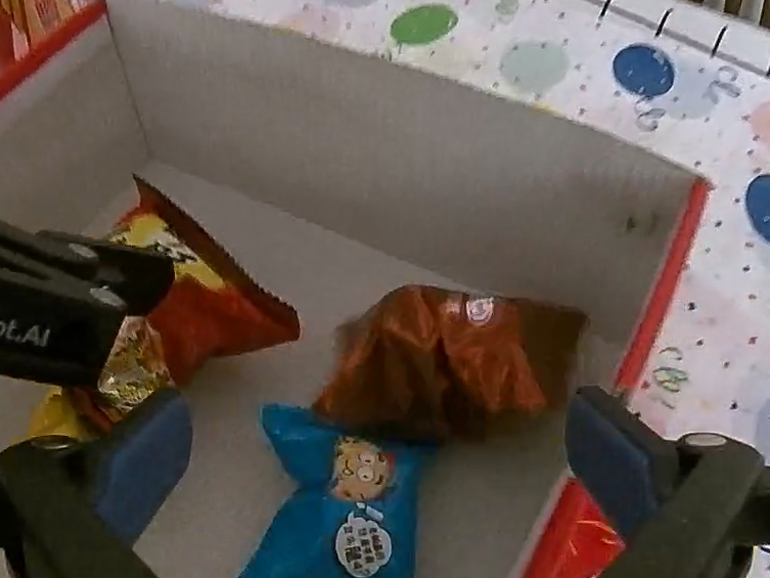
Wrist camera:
longest dimension the brown Oreo packet at pixel 436,364
3.3 inches
Planning a pinch grasp on the brown Oreo packet at pixel 436,364: how wide is it?
2.1 inches
Give the depth of the brown Oreo packet at pixel 436,364 relative to the camera.
10.3 inches
